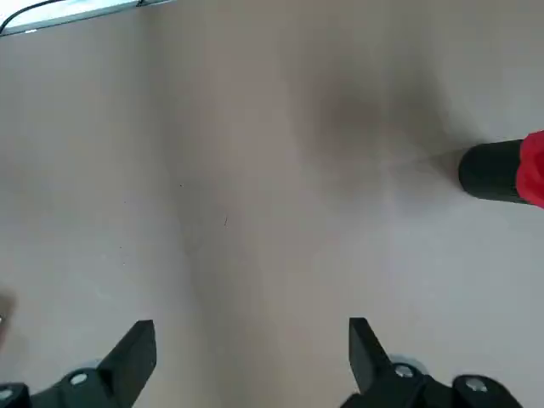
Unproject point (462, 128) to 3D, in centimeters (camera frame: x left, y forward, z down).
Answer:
(-32.7, 56.3, -13.2)

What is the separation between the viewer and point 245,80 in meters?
0.553

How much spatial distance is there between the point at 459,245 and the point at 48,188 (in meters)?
0.730

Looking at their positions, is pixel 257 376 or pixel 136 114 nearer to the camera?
pixel 136 114

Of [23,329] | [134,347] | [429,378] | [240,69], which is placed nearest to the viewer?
[429,378]

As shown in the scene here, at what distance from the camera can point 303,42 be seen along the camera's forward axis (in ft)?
1.796

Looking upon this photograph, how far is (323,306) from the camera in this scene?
591mm

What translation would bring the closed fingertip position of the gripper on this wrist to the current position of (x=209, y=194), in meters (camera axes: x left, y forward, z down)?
(0.102, 0.415, -0.074)

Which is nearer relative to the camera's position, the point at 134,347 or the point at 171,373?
the point at 134,347

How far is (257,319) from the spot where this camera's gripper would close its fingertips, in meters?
0.463

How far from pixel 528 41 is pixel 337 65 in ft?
1.053

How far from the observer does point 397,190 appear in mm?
573

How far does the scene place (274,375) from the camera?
60.3cm

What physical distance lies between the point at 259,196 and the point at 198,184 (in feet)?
0.353

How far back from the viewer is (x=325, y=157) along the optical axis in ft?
1.858

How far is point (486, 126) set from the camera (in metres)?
0.563

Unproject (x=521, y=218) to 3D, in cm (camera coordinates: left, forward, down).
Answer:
(-44.0, 57.8, 2.4)

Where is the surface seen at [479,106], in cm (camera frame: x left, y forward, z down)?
(-35.4, 55.9, -16.9)

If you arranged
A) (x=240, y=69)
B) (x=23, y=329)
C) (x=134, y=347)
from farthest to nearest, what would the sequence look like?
1. (x=23, y=329)
2. (x=240, y=69)
3. (x=134, y=347)

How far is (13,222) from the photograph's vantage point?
0.573 metres

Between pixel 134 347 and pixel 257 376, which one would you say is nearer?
pixel 134 347

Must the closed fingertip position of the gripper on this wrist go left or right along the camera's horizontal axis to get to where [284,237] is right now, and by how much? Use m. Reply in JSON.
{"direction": "right", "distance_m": 0.028}

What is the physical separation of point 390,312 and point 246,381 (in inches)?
11.49

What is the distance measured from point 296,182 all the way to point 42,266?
0.473 meters

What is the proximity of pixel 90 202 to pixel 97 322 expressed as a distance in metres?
0.217

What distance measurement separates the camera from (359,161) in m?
0.567

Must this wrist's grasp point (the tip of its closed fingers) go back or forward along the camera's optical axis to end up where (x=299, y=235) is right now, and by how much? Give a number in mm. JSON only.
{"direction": "forward", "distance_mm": 423}
